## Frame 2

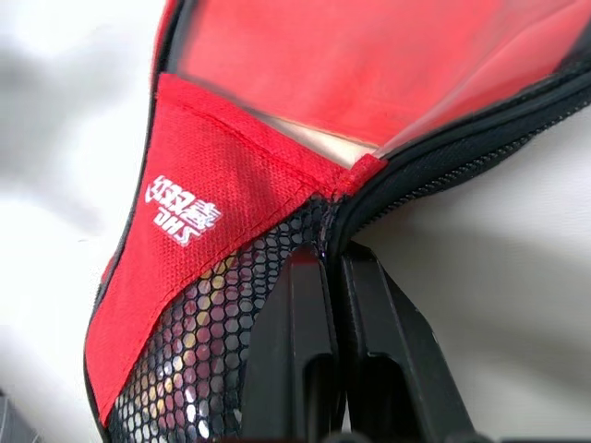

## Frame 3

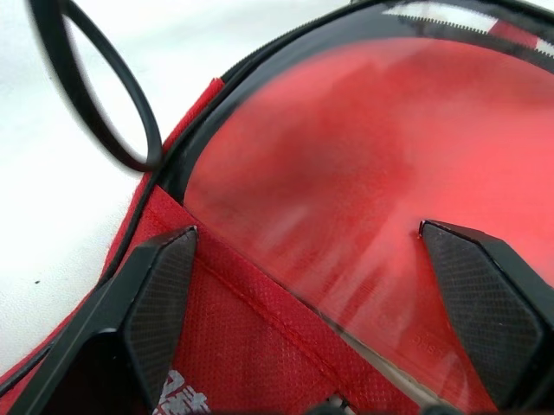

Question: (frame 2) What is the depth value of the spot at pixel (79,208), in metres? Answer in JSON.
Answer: {"answer_m": 0.204}

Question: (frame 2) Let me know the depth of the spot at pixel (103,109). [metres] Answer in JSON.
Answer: {"answer_m": 0.209}

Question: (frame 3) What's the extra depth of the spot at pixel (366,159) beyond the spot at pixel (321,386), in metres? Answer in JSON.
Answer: {"answer_m": 0.034}

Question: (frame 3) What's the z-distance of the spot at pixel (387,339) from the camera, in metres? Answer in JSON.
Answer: {"answer_m": 0.091}

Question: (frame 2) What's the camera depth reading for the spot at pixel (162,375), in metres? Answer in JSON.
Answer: {"answer_m": 0.099}

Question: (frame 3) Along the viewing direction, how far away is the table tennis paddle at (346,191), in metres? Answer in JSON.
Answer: {"answer_m": 0.112}

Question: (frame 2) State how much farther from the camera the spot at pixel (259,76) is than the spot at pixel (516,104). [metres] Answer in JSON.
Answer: {"answer_m": 0.056}

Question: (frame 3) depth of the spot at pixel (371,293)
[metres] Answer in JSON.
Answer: {"answer_m": 0.097}

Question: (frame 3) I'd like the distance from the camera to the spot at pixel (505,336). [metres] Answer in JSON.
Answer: {"answer_m": 0.065}

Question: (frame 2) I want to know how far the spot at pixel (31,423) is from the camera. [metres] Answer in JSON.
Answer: {"answer_m": 0.189}

